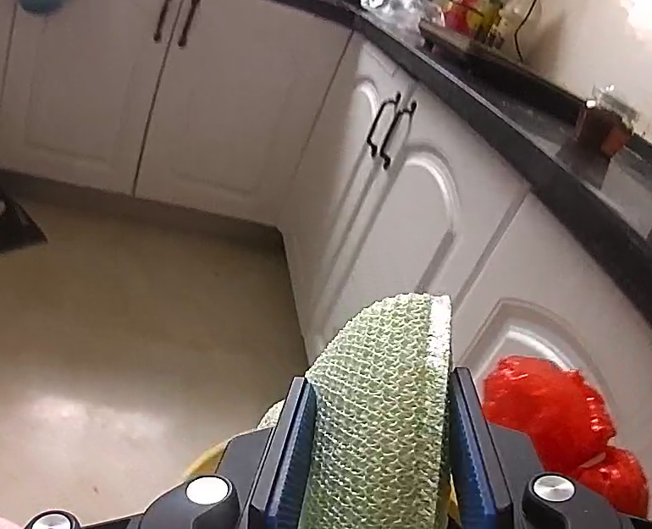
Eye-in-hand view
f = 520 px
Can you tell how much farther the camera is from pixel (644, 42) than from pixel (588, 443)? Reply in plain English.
My estimate is 82.1cm.
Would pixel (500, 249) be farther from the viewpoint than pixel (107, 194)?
no
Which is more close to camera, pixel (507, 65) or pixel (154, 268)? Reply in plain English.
Pixel (507, 65), I think.
